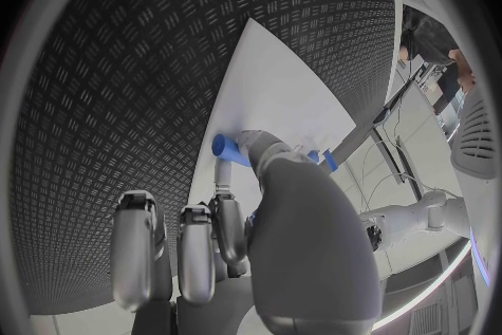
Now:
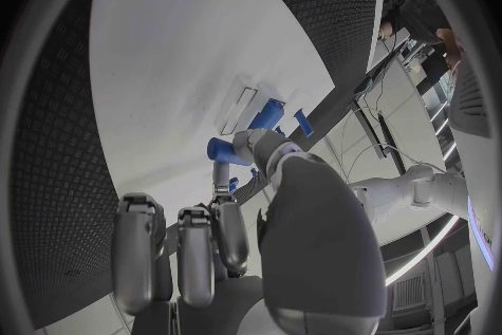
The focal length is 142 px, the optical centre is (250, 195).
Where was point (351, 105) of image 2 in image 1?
[370, 132]
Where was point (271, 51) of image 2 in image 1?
[313, 116]
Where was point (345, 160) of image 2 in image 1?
[365, 186]
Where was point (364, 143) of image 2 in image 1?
[383, 169]
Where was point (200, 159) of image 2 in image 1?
[249, 189]
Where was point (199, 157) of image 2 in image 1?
[249, 188]
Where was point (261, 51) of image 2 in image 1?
[307, 117]
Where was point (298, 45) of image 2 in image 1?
[331, 107]
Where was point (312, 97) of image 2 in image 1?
[337, 137]
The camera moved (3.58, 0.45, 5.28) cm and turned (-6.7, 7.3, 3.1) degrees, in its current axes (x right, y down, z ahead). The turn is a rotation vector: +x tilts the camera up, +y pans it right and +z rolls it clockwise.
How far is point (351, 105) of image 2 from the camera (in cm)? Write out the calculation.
Same point in image 1: (370, 132)
Lens distortion: too large to triangulate
Depth by eye ~ 68.9 cm
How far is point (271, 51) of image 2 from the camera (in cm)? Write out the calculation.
Same point in image 1: (313, 116)
Lens distortion: too large to triangulate
Depth by eye ~ 10.7 cm
